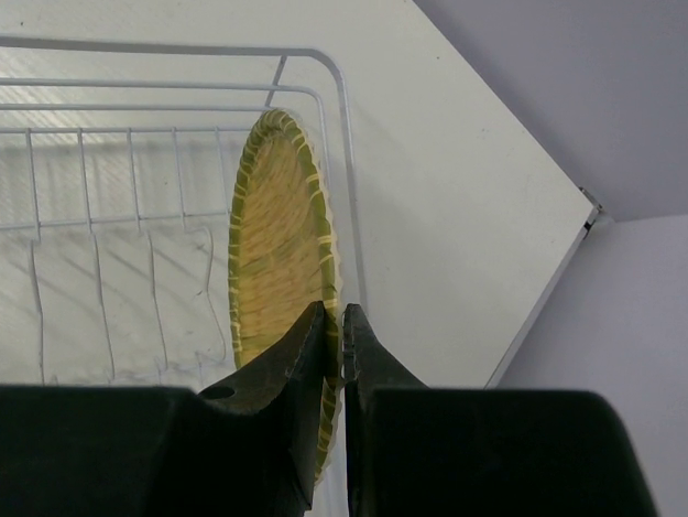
What's the distance to the spot at column 544, row 193 from the camera position? 17.2 inches
please estimate depth for the spot at column 399, row 120 15.1 inches
How far is it from the spot at column 305, row 148 over to the spot at column 544, row 193? 14.1 inches
What distance separates the spot at column 591, row 68 from the camera? 13.7 inches
how far away is the spot at column 419, row 237 from the camera in this shot 15.4 inches
Need the closer of the spot at column 305, row 148 and the spot at column 524, row 354 to the camera. The spot at column 305, row 148
